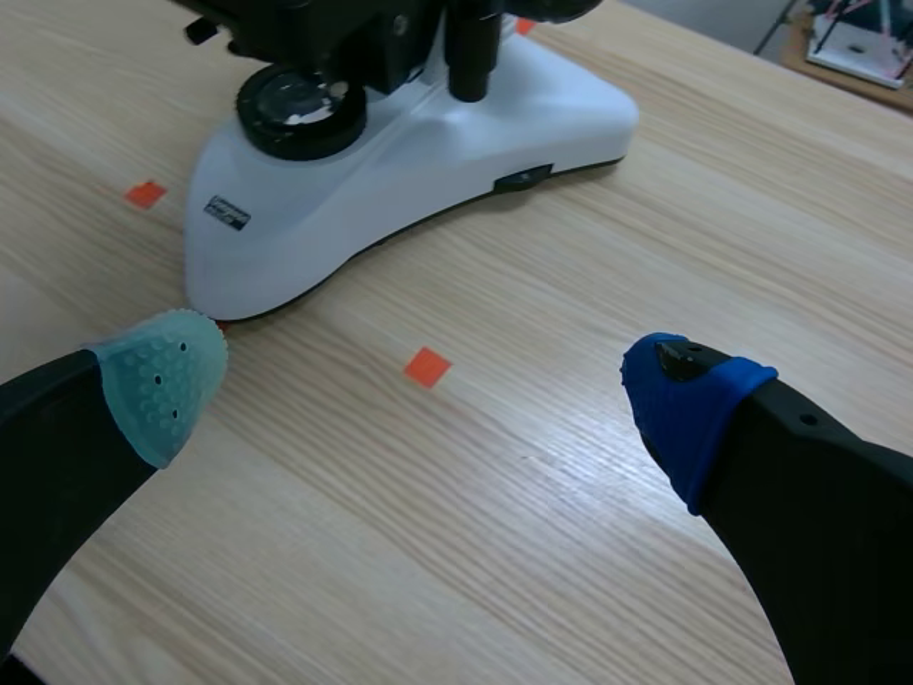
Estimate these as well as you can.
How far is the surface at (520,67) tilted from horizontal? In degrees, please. 12°
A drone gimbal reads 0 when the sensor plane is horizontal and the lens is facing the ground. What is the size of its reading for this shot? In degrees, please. 29°
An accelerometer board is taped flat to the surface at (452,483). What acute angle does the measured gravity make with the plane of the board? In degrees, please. 90°
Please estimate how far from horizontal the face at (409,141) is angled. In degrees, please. 37°
